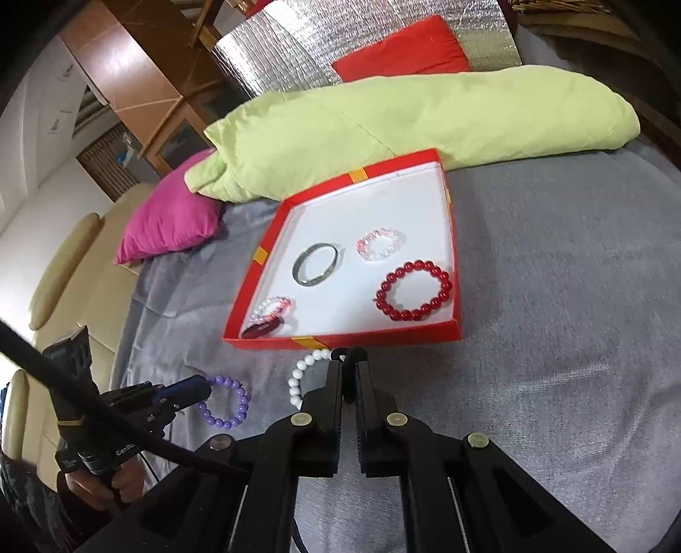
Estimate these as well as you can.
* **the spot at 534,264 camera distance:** 17.6 centimeters
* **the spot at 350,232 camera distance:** 30.9 centimeters
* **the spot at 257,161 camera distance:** 37.9 centimeters
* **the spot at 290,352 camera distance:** 25.6 centimeters
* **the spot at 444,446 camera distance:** 6.9 centimeters
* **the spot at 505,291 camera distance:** 17.7 centimeters
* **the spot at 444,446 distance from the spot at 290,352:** 20.6 centimeters
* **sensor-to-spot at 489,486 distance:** 4.6 centimeters
